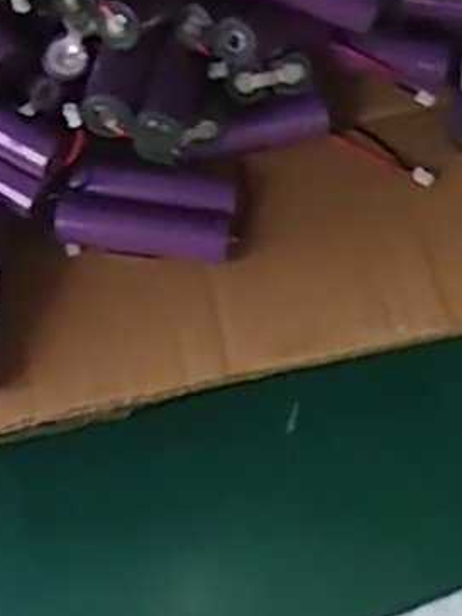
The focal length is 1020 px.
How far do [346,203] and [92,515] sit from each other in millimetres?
150

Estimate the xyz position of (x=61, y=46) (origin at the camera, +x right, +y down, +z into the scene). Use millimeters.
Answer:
(-64, -98, 376)

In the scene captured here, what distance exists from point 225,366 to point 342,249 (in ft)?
0.211

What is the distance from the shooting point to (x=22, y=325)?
14.49 inches

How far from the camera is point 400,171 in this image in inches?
16.08

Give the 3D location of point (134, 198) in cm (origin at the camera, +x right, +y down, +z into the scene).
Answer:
(-3.7, -4.2, 38.9)

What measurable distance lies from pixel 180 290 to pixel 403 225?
9.1cm

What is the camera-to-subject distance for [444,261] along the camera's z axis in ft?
1.283

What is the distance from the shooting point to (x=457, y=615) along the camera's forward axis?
13.01 inches

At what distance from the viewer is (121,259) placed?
0.392 metres

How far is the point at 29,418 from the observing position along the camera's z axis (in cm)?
37.2

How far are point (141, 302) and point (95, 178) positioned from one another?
0.051 metres

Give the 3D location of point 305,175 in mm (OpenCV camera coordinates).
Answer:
(30, -54, 409)

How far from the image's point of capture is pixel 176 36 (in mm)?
369

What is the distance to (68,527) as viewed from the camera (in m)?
0.359

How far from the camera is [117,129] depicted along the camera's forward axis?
0.353 meters

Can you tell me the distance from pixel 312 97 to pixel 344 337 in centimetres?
9.8

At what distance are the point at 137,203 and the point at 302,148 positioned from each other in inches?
2.89
